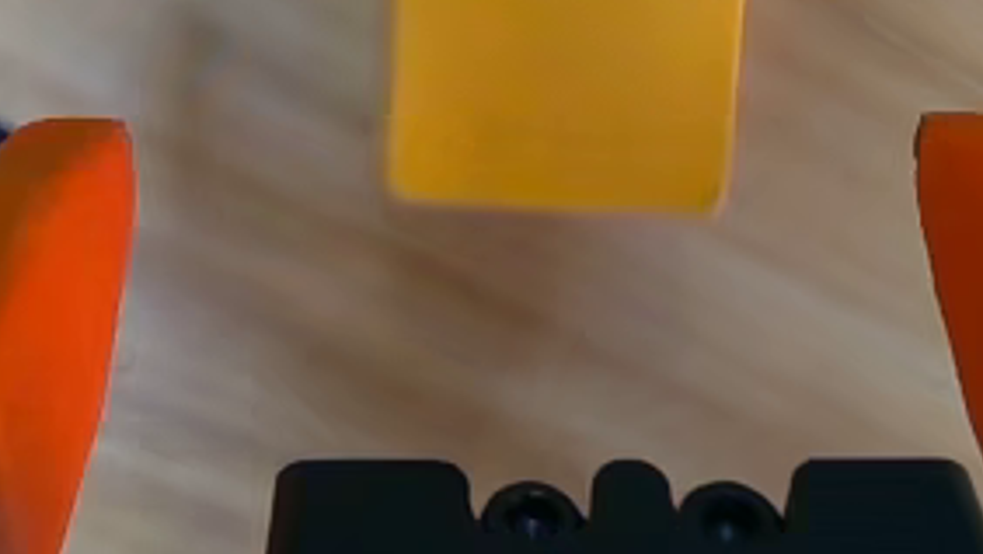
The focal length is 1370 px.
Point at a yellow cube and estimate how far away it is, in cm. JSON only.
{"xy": [569, 5], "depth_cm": 15.6}
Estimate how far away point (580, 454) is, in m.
0.205
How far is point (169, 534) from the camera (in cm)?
20.0
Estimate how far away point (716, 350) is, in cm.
20.5
